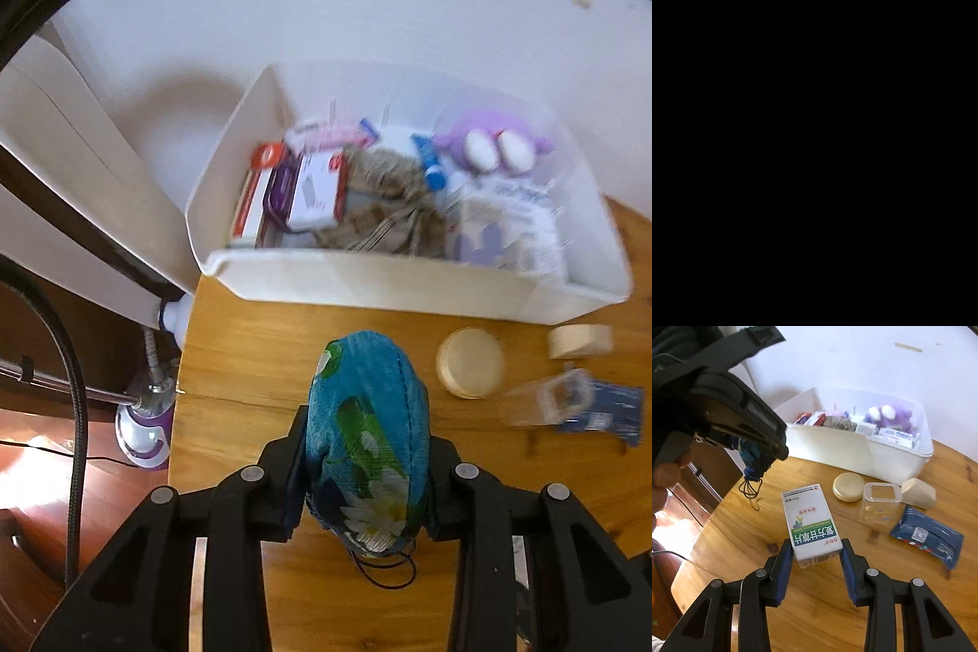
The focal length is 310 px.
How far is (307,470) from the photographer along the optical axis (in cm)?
8.7

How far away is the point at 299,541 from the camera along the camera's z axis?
221 millimetres

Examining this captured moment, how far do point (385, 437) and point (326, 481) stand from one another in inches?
0.87

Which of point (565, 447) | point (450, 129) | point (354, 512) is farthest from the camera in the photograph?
point (450, 129)

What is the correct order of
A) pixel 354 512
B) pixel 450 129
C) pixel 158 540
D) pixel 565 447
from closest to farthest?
pixel 158 540 < pixel 354 512 < pixel 565 447 < pixel 450 129

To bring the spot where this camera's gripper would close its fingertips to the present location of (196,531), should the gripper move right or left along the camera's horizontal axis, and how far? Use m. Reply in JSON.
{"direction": "left", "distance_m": 0.048}

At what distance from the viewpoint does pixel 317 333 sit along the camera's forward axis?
10.71 inches

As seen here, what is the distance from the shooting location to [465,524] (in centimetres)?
6.0

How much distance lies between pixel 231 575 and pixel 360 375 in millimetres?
63

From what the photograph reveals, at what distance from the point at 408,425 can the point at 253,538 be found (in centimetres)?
5.0

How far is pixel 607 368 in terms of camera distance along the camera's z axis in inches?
8.62

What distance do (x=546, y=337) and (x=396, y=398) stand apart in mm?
258

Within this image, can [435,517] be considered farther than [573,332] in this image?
No

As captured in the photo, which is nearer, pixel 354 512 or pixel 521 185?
pixel 354 512

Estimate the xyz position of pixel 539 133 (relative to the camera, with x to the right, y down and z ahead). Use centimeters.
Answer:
(25.1, -23.8, 25.0)

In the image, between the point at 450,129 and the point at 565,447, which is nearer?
the point at 565,447

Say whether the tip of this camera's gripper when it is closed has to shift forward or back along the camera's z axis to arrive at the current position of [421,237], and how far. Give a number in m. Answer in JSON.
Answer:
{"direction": "forward", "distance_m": 0.143}

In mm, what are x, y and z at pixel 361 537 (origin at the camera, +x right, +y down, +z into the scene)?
(9, 60, 73)

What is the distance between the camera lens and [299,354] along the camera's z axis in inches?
10.56

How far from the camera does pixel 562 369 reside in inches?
9.19

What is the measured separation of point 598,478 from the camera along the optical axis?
7.32 inches

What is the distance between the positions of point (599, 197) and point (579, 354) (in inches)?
6.38

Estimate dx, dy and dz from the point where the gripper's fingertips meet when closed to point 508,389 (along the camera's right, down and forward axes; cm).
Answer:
(15.1, 1.7, 10.8)

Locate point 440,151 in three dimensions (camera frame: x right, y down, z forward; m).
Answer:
(0.130, -0.208, 0.304)

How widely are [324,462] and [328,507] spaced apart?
0.050 feet

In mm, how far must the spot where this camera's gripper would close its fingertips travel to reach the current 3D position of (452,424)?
152

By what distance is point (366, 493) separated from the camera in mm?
73
